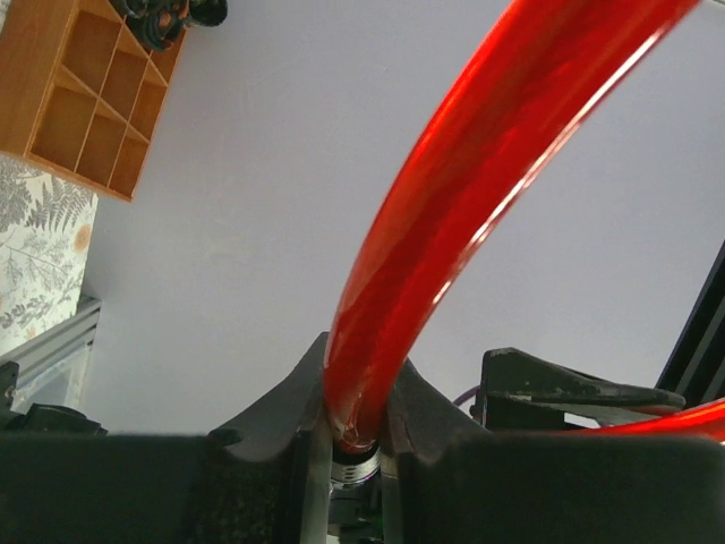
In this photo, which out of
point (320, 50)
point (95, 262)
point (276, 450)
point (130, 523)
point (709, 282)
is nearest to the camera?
point (130, 523)

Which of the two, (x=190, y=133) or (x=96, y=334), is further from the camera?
(x=96, y=334)

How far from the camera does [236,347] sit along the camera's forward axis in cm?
81.5

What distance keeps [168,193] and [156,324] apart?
218 millimetres

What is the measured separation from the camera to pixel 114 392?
830 mm

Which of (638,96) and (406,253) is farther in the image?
(638,96)

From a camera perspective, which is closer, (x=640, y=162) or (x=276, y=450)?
(x=276, y=450)

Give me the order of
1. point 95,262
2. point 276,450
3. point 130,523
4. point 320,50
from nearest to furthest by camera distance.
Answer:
point 130,523 < point 276,450 < point 320,50 < point 95,262

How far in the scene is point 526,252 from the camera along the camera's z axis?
0.77 metres

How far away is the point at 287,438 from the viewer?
0.07 meters

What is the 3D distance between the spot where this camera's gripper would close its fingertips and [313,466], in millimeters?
75

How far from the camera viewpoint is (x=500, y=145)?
2.30 inches

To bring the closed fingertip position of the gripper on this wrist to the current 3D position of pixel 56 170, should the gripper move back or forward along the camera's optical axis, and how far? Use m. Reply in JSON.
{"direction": "forward", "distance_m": 0.329}

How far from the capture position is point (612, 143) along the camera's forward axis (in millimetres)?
736

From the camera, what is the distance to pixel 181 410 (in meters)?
0.84

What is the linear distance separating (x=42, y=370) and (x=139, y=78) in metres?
0.41

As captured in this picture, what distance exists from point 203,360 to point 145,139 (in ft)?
1.20

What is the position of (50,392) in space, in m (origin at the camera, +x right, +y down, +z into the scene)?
(-0.459, 0.177, 0.709)

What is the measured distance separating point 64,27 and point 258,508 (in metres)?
0.51

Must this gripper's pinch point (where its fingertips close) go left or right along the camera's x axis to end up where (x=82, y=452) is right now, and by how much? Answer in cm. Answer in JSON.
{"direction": "left", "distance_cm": 1.8}

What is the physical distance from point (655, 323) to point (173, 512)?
0.92 m

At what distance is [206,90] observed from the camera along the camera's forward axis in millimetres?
723

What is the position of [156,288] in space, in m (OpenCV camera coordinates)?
(-0.335, 0.027, 0.790)

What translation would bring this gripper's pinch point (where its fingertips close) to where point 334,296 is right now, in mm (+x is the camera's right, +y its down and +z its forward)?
(-44, 19, 647)

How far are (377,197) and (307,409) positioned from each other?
69.4cm

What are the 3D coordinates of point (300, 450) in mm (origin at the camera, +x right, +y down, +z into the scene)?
(-8, 24, 65)

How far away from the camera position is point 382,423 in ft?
0.32
